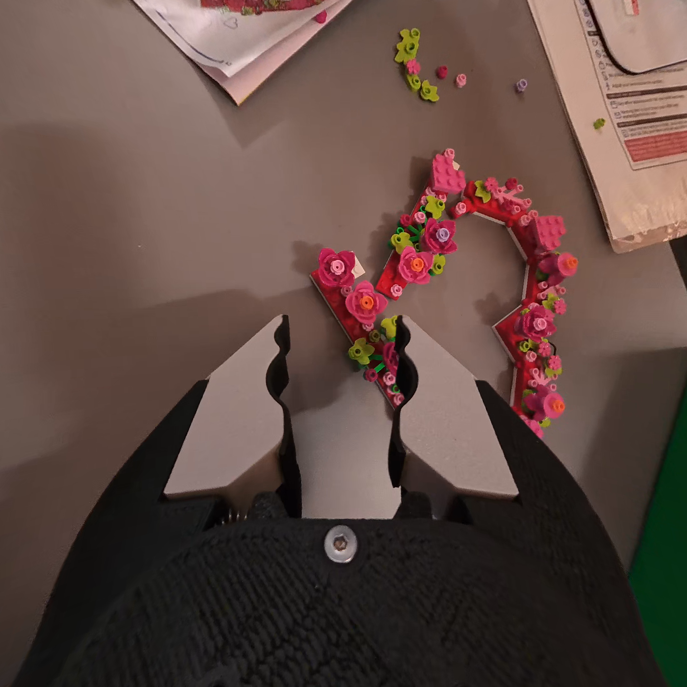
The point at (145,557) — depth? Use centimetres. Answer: approximately 5.2 centimetres
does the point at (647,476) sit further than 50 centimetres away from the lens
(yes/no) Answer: no
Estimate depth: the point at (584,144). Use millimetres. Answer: approximately 235 millimetres
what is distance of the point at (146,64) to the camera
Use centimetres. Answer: approximately 16.3 centimetres
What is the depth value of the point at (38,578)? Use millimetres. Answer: approximately 137 millimetres
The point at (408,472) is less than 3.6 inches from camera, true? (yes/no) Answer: yes
